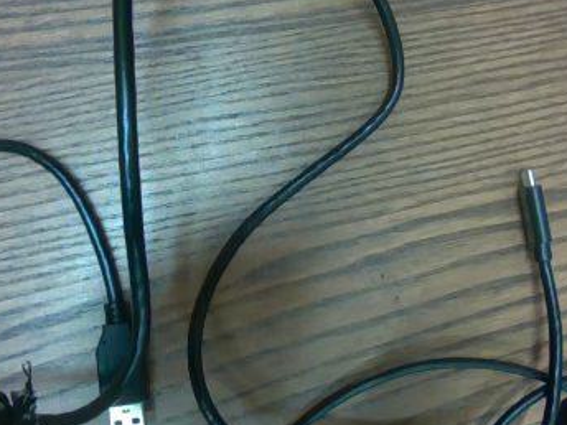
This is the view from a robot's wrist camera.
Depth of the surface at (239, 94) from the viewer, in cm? 20.0 centimeters.
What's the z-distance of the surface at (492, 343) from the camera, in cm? 20.9 centimeters.
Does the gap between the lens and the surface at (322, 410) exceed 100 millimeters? Yep.
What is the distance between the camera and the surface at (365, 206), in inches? 8.0 inches.
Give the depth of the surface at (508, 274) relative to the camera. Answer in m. 0.210 meters.
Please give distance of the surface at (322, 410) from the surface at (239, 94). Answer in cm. 12.2 centimeters.
